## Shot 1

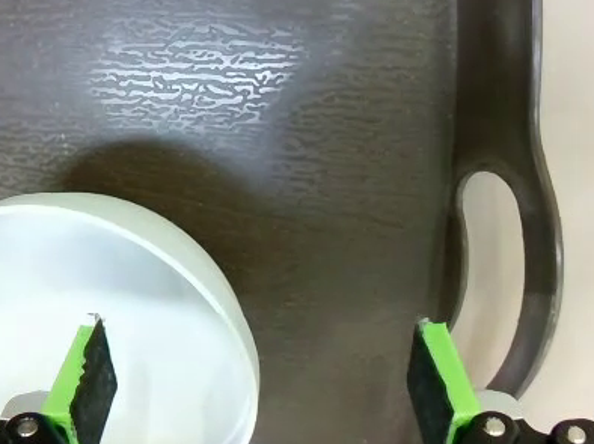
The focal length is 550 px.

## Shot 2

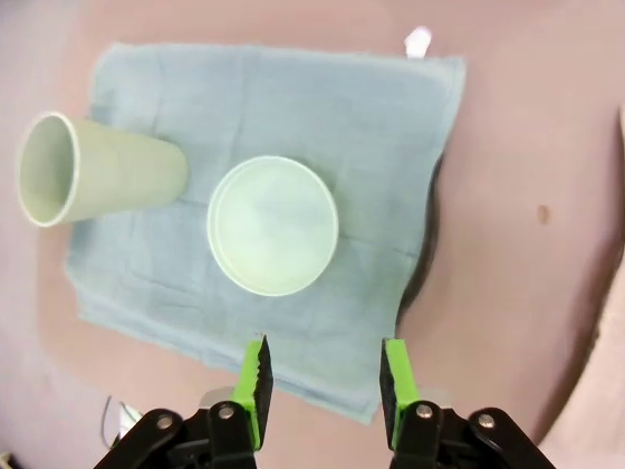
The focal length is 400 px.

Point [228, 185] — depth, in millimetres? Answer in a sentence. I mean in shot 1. Relative to the camera, point [228, 185] sits at a depth of 182 mm.
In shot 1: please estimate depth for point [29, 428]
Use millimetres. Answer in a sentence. Seen from the camera, point [29, 428] lies at a depth of 89 mm.
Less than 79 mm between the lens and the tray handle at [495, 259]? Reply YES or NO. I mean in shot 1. NO
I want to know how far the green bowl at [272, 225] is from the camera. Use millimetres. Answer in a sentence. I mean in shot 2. The scene depth at the green bowl at [272, 225] is 335 mm.
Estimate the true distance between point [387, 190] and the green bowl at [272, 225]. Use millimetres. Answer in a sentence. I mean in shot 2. The 3D distance between point [387, 190] and the green bowl at [272, 225] comes to 101 mm.
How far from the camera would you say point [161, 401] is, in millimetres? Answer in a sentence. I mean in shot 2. The depth of point [161, 401] is 456 mm.
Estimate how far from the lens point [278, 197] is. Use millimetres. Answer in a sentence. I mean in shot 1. The z-distance from the camera to point [278, 197] is 184 mm.
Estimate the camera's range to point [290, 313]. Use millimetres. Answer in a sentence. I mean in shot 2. The scene depth at point [290, 313] is 379 mm.
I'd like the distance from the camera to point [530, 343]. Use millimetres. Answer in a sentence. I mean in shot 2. Point [530, 343] has a depth from the camera of 324 mm.
